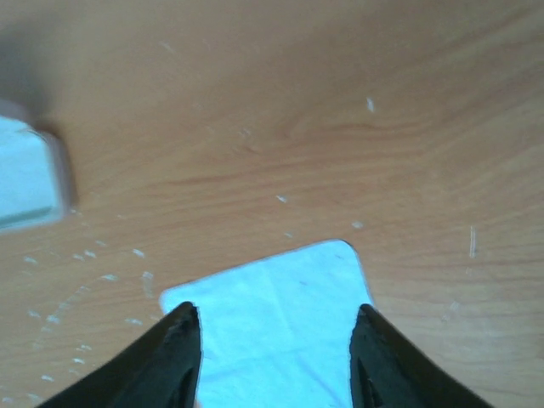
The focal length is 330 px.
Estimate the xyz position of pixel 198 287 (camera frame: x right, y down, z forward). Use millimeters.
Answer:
(-50, 58, 227)

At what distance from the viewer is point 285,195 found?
0.669 ft

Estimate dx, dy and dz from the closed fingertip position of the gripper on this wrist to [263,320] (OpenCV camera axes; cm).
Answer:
(-0.6, 4.4, 11.9)

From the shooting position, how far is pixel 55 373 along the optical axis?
27.5cm

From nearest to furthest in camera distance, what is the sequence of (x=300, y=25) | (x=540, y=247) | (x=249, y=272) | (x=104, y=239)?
(x=540, y=247)
(x=300, y=25)
(x=249, y=272)
(x=104, y=239)

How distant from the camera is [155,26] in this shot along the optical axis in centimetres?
22.0

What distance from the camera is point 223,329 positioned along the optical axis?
0.224 m

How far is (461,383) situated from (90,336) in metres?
0.261

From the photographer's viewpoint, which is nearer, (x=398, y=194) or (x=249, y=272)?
(x=398, y=194)

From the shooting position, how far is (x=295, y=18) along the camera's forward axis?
0.193 meters

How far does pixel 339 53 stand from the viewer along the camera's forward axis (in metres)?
0.187

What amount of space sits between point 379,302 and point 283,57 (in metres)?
0.154

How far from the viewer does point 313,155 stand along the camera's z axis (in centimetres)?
19.7

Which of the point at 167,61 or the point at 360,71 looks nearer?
the point at 360,71

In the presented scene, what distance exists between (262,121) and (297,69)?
3.6 centimetres

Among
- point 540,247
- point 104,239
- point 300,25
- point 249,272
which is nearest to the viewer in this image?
point 540,247

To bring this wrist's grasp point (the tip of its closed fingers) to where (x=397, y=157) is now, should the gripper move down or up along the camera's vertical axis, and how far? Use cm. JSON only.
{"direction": "up", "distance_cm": 5.7}

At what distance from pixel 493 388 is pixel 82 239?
28.6 cm

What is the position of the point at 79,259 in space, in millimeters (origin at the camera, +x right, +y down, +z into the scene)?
(-150, 45, 257)

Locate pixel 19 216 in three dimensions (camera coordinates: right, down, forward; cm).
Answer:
(-20.4, 1.1, 26.6)

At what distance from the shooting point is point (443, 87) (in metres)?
0.174

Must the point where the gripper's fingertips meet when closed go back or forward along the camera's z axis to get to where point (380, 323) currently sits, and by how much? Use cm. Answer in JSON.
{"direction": "back", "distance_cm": 1.9}

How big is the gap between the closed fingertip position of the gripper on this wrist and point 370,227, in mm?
111

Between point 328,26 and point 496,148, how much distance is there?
11.2 cm

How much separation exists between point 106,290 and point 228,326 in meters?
0.102

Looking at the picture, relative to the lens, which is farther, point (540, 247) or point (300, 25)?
point (300, 25)

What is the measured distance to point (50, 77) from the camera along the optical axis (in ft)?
0.819
